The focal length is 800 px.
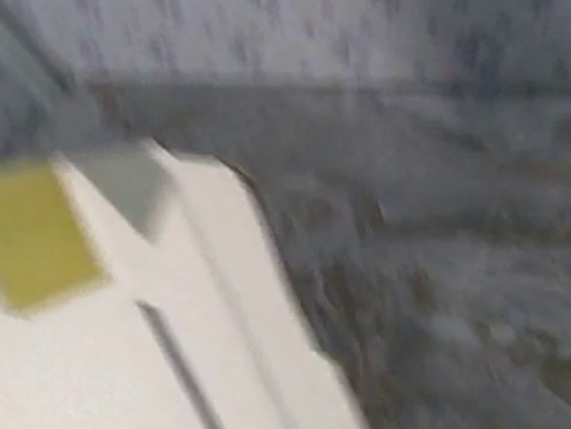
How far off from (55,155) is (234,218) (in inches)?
29.07

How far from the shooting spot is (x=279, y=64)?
0.716 m

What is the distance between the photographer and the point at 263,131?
2.309 ft

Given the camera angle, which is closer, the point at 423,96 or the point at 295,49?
the point at 423,96

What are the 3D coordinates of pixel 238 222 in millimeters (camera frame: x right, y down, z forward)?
(-9, 2, 148)

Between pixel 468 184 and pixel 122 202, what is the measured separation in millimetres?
416

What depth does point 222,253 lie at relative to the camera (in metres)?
0.157

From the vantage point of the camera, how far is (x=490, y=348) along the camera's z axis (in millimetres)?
465

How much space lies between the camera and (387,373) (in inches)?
19.22

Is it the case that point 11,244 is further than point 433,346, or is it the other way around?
point 433,346

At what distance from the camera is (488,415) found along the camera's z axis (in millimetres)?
439

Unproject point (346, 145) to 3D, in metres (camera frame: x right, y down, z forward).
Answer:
(0.049, -0.055, 0.640)

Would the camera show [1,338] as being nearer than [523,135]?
Yes

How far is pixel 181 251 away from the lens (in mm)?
168

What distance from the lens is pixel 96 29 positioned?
82.5cm

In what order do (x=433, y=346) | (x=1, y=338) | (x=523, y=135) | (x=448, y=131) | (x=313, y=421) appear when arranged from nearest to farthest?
(x=313, y=421)
(x=1, y=338)
(x=433, y=346)
(x=523, y=135)
(x=448, y=131)

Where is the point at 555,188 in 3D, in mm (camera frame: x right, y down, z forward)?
(178, -17, 516)

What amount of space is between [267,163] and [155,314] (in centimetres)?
48.5

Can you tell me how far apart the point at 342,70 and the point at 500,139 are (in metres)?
0.170

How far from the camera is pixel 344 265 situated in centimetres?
56.0

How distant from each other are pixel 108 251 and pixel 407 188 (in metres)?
0.413

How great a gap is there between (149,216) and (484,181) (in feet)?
1.362

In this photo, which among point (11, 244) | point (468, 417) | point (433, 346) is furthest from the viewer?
point (433, 346)
